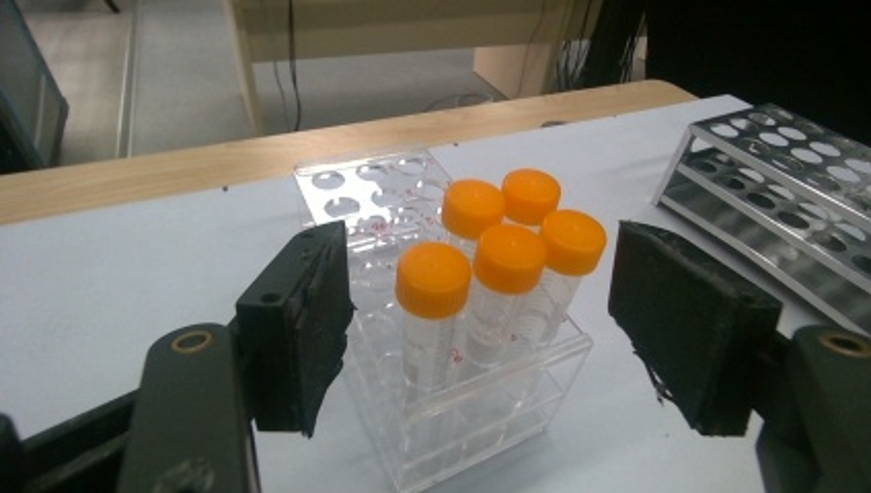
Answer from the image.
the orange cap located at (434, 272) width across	2.0 cm
